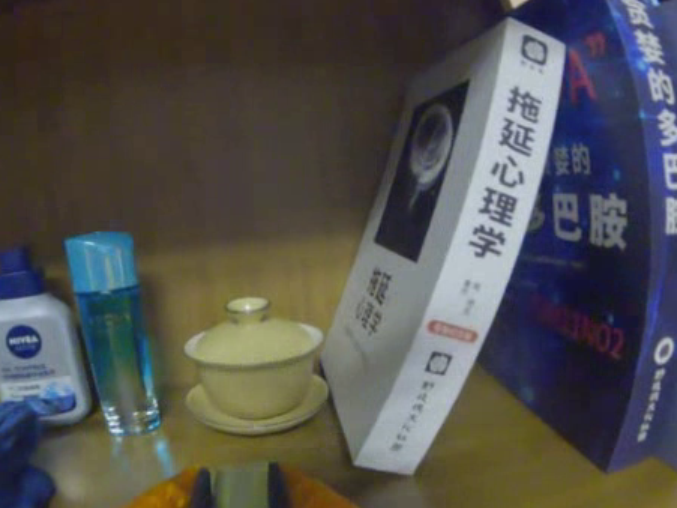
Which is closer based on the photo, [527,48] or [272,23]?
[527,48]

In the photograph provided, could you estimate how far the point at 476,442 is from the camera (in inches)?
9.31

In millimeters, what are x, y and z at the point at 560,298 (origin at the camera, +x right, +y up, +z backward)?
(123, -25, -251)

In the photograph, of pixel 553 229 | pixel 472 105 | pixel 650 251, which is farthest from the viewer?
pixel 553 229

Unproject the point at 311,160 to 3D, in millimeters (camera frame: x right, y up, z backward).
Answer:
(-18, 78, -352)

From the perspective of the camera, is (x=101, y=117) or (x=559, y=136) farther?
(x=101, y=117)

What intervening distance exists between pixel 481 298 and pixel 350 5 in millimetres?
286

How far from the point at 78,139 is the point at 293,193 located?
0.165 meters

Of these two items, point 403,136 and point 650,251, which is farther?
point 403,136

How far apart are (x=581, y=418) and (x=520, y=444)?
0.036 meters

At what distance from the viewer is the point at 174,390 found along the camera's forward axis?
0.320 metres

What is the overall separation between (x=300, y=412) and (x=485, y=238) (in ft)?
0.481

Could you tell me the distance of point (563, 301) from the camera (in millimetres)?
248

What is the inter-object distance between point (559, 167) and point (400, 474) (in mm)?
191

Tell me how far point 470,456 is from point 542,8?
0.855 ft

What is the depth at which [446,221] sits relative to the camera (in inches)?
8.49

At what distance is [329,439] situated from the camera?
0.249 metres

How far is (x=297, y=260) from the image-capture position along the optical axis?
0.355 m

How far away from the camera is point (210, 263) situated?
34.3cm

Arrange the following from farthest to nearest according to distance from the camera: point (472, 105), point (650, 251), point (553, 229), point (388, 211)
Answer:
point (388, 211), point (553, 229), point (472, 105), point (650, 251)

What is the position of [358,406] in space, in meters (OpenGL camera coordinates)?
(0.012, -0.088, -0.240)

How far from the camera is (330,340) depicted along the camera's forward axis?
344 mm

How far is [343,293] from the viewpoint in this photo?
0.362 metres
